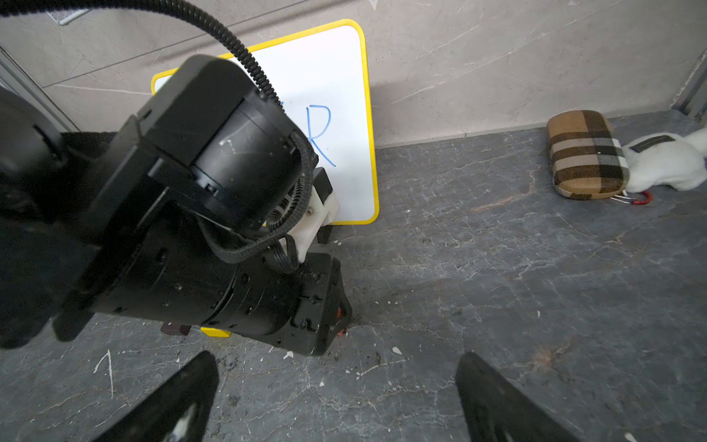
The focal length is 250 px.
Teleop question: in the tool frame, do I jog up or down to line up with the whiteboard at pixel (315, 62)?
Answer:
up
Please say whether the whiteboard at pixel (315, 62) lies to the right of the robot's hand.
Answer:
no
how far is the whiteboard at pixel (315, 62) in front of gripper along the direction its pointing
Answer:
249 mm
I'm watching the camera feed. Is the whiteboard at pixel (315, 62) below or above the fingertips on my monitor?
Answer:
above
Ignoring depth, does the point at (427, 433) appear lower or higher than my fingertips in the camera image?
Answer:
lower
